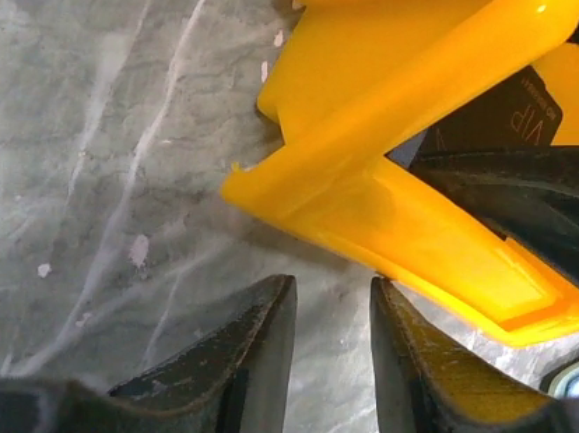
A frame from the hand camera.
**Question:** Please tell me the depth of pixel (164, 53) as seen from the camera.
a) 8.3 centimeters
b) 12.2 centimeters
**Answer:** b) 12.2 centimeters

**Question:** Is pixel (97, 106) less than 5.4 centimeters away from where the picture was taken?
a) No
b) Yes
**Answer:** a) No

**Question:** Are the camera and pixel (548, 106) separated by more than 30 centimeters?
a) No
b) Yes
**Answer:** a) No

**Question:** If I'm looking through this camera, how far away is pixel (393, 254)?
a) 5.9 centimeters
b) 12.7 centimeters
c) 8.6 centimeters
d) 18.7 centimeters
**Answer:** b) 12.7 centimeters

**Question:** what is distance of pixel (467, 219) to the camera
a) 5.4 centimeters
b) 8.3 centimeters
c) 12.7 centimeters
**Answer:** c) 12.7 centimeters

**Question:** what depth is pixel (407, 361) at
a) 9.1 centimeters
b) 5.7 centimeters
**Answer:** a) 9.1 centimeters

